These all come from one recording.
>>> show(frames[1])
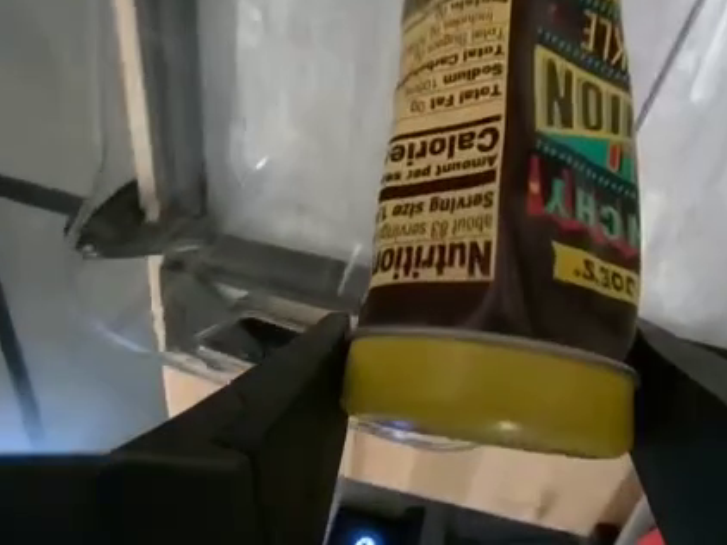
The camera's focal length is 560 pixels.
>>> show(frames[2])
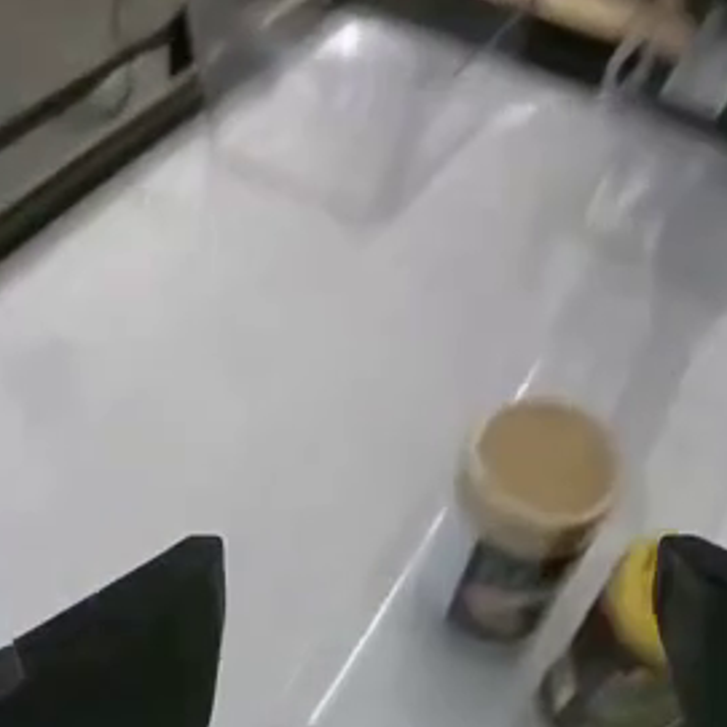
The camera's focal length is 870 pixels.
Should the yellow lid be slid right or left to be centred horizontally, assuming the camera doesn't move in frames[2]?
Left
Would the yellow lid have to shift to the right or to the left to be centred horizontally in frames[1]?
Left
